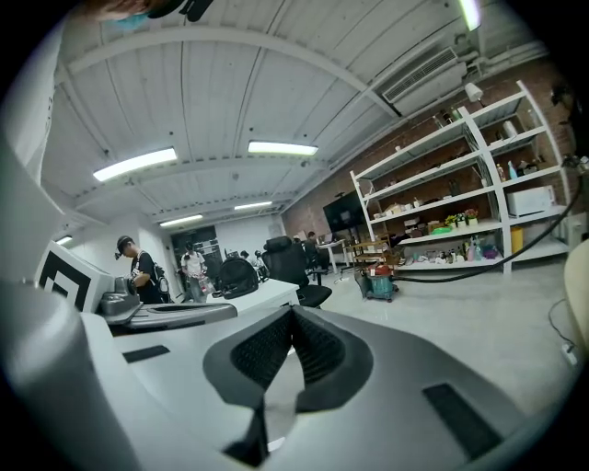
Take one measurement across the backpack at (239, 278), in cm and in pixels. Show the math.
Actual size ≈ 29.3 cm
Edge pixels: (218, 278), (257, 278)
Size in pixels = 257 - 218 = 39 px
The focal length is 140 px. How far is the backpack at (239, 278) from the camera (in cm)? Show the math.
Distance = focal length × actual size / size in pixels = 140 × 29.3 / 39 = 105.2 cm
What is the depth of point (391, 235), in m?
2.064
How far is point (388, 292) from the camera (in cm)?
146.5
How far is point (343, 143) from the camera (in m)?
2.653
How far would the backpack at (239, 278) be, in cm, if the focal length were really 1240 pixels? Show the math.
Distance = focal length × actual size / size in pixels = 1240 × 29.3 / 39 = 931.6 cm
